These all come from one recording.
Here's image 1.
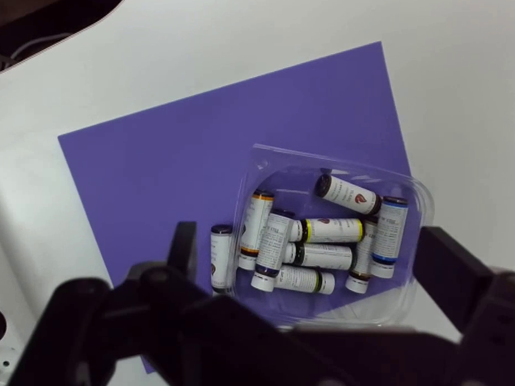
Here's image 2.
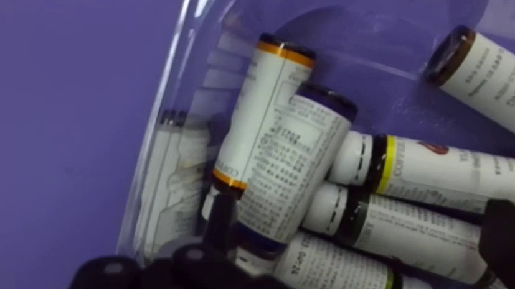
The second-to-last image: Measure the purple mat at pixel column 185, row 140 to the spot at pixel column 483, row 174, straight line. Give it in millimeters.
approximately 322 mm
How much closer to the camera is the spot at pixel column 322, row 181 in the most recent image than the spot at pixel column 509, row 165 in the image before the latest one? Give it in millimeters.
299 mm
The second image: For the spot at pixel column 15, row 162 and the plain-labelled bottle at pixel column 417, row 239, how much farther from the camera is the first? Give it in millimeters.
approximately 42 mm
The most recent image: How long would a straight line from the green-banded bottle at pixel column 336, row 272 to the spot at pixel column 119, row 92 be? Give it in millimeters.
approximately 120 mm
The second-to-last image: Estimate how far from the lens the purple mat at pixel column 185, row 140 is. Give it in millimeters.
approximately 390 mm
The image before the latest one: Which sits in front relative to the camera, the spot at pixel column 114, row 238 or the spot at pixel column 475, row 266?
the spot at pixel column 475, row 266
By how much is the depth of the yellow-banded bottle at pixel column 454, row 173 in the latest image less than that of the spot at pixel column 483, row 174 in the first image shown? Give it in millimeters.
293 mm
